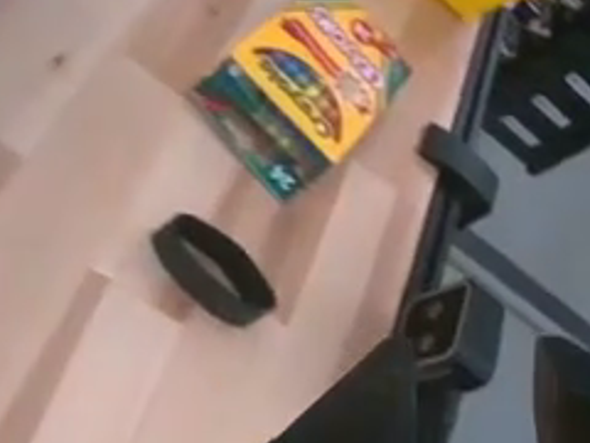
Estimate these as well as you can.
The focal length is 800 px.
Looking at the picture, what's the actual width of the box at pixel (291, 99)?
About 2.9 inches.
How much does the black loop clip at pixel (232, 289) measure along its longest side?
About 2.1 inches.
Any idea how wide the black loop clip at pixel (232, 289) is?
About 1.1 inches.
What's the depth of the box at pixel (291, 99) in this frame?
About 15.0 inches.
